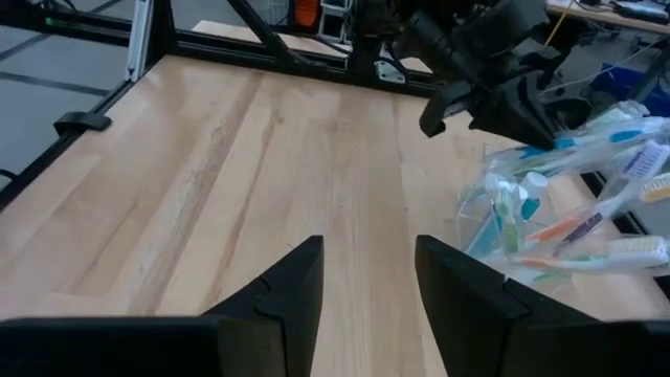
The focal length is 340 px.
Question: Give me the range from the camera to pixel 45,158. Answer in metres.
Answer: 0.391

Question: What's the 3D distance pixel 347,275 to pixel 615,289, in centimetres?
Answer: 31.0

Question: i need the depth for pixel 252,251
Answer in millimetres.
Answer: 345

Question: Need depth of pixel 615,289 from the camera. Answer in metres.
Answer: 0.381

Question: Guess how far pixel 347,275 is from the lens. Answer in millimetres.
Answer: 342

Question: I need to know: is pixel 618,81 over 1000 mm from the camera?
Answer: Yes.

